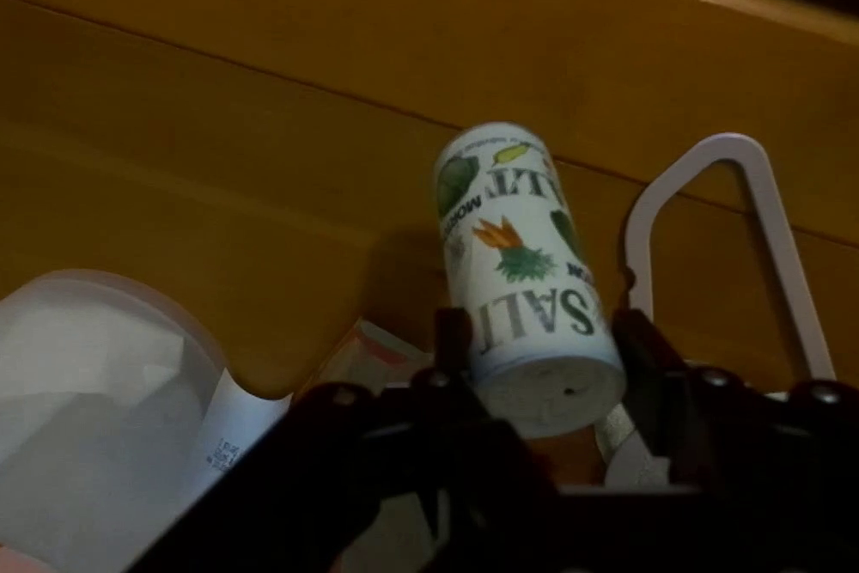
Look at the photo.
Q: depth from camera for the white container @ (546, 363)
[cm] Answer in JSON.
A: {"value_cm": 14.9}
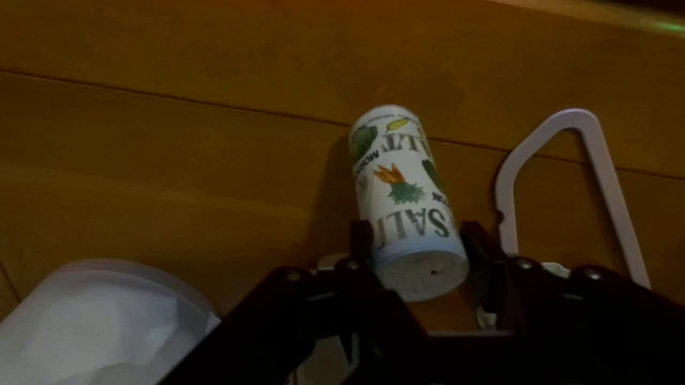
Q: depth from camera for the white container @ (419, 255)
[cm] Answer in JSON.
A: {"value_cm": 14.9}
